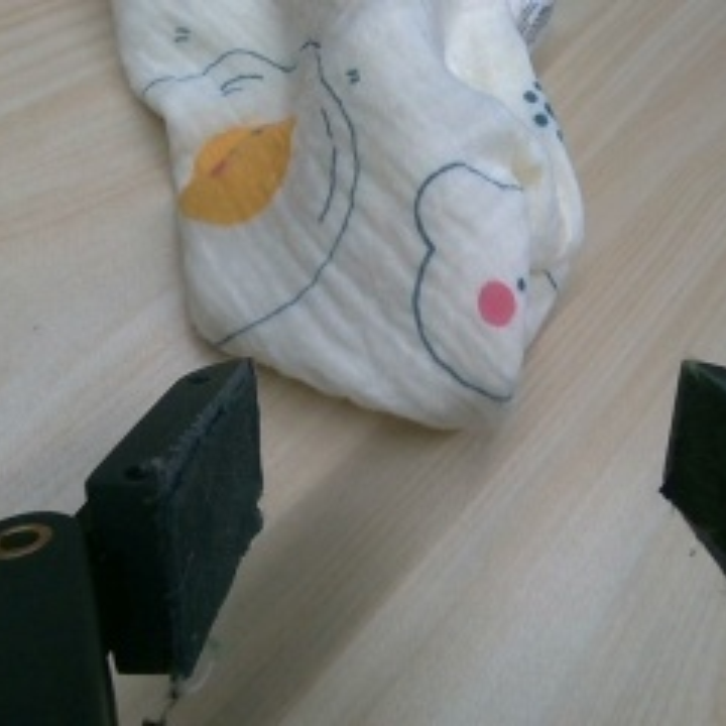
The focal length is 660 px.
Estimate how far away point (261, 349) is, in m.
0.135
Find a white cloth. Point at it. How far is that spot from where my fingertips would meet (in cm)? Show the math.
Where the fingertips would meet: at (464, 407), depth ≈ 11.4 cm
White cloth: at (379, 204), depth ≈ 12.6 cm
Forward = object depth − fingertip depth = 12.6 − 11.4 = 1.2 cm
Right of the fingertips ≈ -1.5 cm
Down from the fingertips ≈ -3.8 cm
Distance = √(forward² + right² + down²) = √(1.2² + (-1.5)² + (-3.8)²) = 4.3 cm
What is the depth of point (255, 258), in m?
0.136
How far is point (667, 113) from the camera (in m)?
0.240
